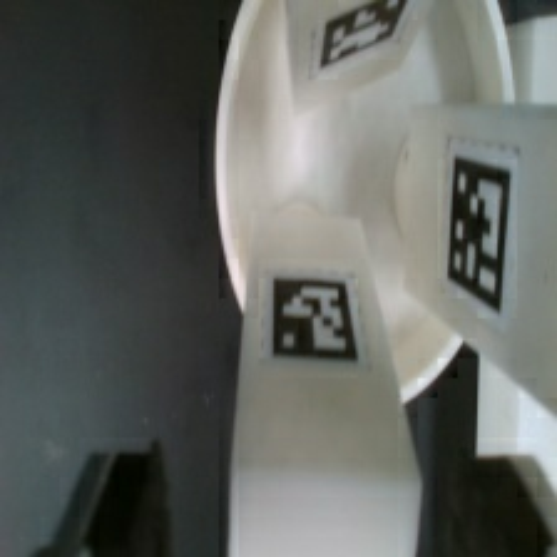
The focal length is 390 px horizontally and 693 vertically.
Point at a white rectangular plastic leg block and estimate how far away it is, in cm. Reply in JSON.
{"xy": [317, 374], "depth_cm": 9.0}
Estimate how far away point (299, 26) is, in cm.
9.0
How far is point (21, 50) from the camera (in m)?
0.157
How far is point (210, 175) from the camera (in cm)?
16.6
